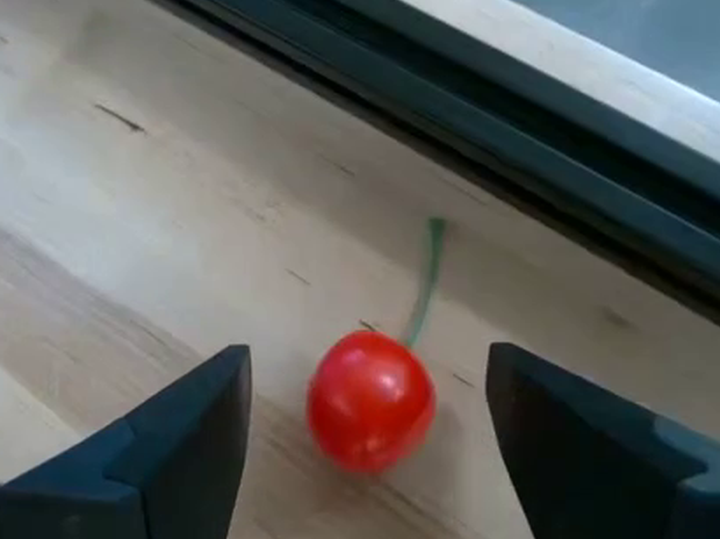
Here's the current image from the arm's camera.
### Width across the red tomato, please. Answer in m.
0.025 m

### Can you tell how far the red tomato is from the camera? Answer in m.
0.105 m

